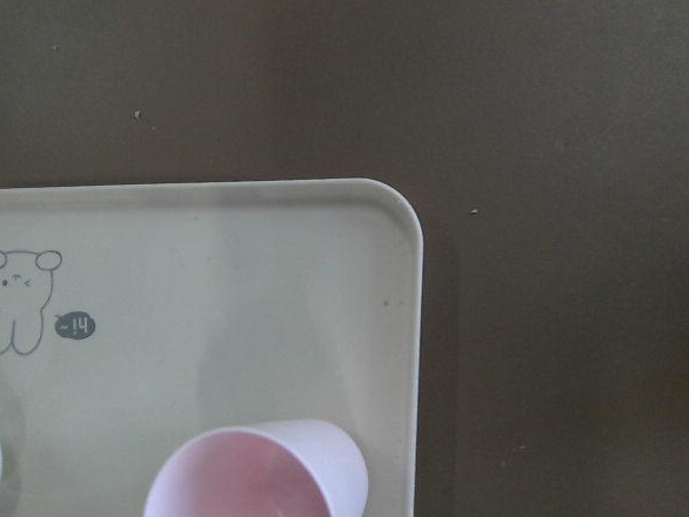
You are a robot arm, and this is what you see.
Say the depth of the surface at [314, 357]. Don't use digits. twenty-eight centimetres
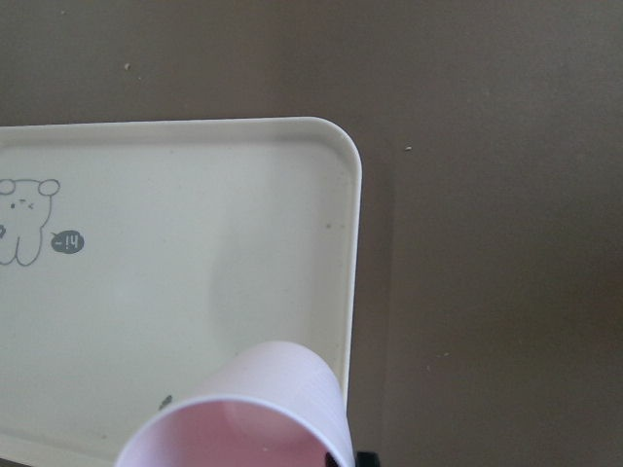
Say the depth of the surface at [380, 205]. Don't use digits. twenty-five centimetres
